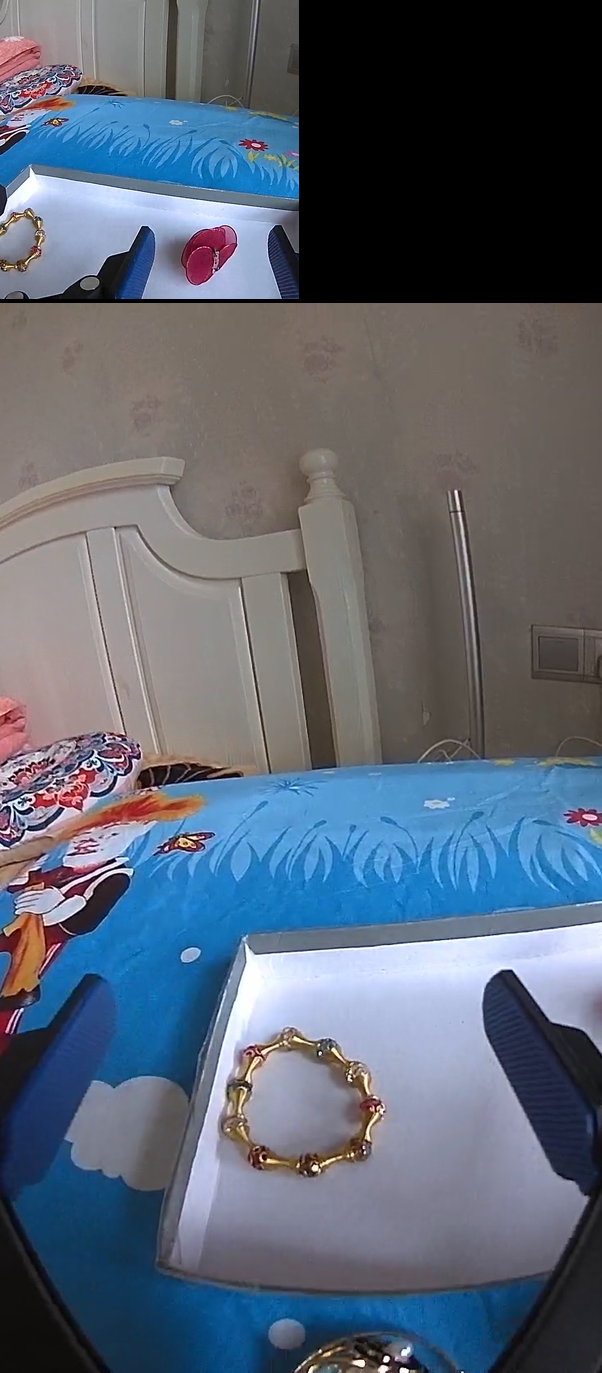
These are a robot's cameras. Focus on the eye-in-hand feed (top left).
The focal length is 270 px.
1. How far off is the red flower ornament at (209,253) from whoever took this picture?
16.8 cm
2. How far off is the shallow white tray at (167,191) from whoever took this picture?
24.2 cm
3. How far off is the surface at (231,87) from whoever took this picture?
79.2 cm
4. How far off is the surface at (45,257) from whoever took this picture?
21.2 cm
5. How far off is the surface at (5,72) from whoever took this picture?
103.8 cm
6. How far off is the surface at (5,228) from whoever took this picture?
23.5 cm
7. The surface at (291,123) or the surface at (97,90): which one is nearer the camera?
The surface at (291,123)
